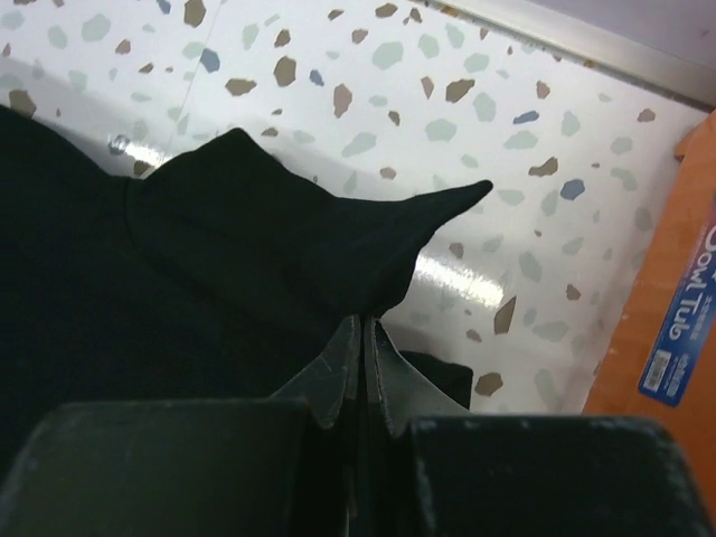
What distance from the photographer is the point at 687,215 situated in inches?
8.86

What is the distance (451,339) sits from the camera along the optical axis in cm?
28.5

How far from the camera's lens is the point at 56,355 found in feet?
0.802

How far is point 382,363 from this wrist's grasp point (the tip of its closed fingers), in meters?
0.048

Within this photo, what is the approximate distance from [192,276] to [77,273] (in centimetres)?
7.1

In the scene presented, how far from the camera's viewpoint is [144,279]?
9.95 inches

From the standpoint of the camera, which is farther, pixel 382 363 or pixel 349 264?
pixel 349 264

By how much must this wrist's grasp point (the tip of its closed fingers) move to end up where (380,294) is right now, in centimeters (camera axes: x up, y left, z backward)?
(0.8, -0.9, -8.0)

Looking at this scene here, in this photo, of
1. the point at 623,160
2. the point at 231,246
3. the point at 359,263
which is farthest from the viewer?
the point at 623,160

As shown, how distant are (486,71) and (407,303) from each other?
156mm

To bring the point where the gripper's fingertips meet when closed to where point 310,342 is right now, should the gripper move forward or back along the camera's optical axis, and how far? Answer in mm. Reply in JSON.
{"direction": "forward", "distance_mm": 92}

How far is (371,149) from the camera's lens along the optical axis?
0.923 feet

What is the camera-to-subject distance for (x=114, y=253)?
26.0 cm

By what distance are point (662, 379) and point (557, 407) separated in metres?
0.096

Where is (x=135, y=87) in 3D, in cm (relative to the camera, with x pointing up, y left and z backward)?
(12.3, 15.1, -28.5)

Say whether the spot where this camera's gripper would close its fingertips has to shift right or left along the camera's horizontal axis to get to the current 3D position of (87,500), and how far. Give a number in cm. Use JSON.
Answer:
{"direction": "left", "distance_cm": 1.8}

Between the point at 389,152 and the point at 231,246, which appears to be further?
the point at 389,152

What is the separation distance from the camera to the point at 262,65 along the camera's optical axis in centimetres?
28.1

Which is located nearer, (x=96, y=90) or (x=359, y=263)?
(x=359, y=263)

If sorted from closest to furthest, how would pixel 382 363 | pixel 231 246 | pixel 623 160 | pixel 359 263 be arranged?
pixel 382 363 → pixel 359 263 → pixel 231 246 → pixel 623 160

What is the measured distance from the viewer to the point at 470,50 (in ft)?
0.907

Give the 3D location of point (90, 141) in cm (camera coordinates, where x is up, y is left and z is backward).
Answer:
(8.8, 18.3, -28.7)

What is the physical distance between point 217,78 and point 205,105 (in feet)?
0.062

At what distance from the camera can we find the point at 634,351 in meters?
0.224

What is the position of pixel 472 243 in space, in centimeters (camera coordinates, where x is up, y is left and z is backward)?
(2.1, -6.8, -28.2)

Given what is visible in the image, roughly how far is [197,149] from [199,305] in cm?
9.6

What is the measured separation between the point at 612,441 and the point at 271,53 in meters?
0.304
